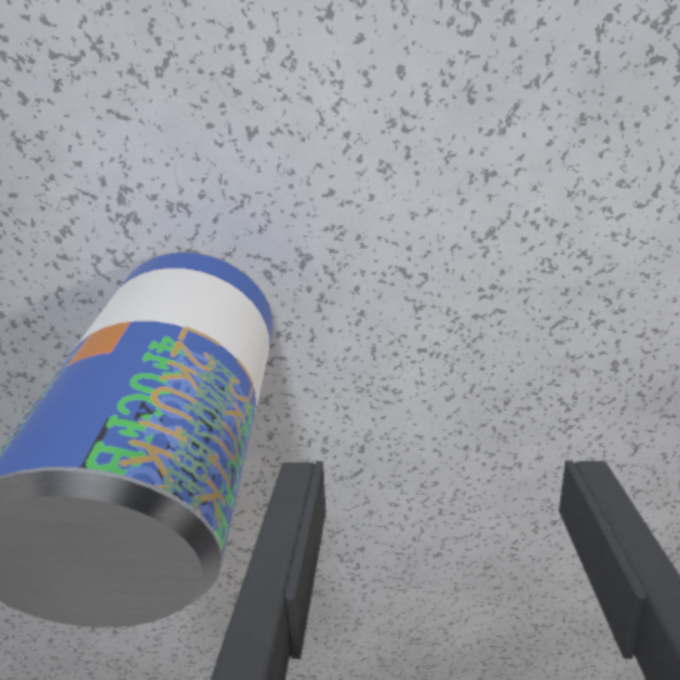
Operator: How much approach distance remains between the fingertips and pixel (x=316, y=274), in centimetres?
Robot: About 13.3 centimetres along the axis.
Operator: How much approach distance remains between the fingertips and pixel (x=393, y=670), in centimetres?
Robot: About 22.3 centimetres along the axis.
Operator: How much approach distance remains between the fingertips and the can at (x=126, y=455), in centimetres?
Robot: About 2.0 centimetres along the axis.
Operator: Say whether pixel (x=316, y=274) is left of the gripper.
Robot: Yep
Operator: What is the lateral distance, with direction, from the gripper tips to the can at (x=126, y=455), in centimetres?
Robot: 7.5 centimetres to the left.
